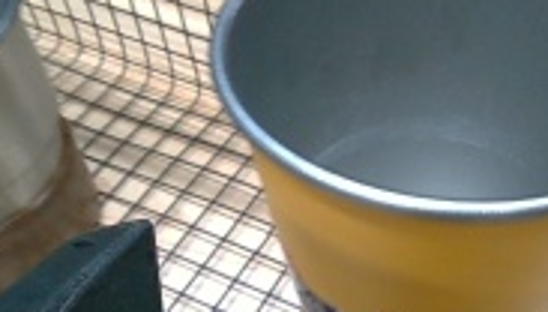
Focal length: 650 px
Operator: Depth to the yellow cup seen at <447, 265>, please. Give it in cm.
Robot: 10.0
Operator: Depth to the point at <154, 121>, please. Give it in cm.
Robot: 28.5
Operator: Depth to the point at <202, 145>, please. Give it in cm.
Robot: 27.1
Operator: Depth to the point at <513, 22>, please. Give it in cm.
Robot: 15.2
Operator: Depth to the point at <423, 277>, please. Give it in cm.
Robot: 10.5
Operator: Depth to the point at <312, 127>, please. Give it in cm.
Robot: 16.5
